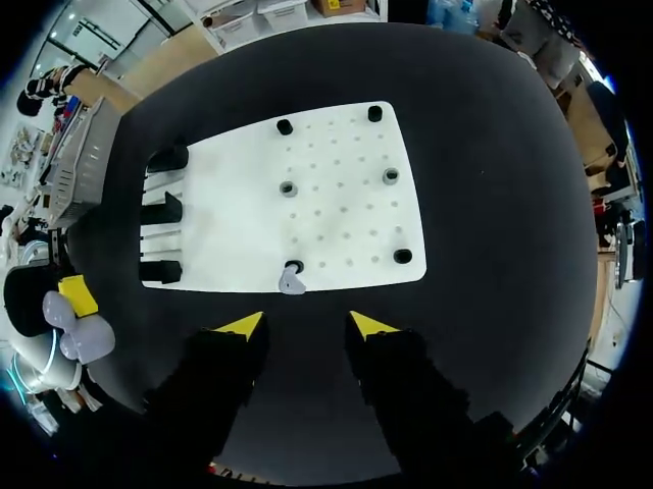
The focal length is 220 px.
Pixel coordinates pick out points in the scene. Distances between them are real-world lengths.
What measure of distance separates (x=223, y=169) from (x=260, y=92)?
10.2 centimetres

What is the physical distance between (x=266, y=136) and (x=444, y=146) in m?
0.163

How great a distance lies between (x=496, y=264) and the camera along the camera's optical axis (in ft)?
0.457

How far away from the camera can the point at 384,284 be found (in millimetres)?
153

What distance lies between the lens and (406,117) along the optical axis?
0.538 ft

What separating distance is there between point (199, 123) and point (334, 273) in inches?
9.10

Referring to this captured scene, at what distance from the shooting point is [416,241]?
0.494 feet

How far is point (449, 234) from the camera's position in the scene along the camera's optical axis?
0.495ft

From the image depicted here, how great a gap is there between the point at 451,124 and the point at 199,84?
1.068 feet

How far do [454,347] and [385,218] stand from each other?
13.2 cm

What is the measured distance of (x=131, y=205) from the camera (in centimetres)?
22.4

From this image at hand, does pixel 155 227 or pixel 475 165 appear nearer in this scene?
pixel 475 165

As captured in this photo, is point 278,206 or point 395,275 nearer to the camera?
point 395,275

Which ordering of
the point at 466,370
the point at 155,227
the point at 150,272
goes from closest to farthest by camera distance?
1. the point at 466,370
2. the point at 150,272
3. the point at 155,227

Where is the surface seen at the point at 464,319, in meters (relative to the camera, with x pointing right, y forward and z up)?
(0.129, 0.142, -0.070)

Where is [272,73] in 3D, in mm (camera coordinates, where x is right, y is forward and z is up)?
(-48, 196, 192)

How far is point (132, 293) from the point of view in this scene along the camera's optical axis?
0.693ft

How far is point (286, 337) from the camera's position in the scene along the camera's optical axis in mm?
169

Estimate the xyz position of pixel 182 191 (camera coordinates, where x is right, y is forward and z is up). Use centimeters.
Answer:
(-13.9, 19.4, 4.9)

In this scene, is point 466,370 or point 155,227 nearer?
point 466,370

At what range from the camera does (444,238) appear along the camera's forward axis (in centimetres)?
15.2

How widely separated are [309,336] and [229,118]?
23.5cm

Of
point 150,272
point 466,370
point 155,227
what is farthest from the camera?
point 155,227
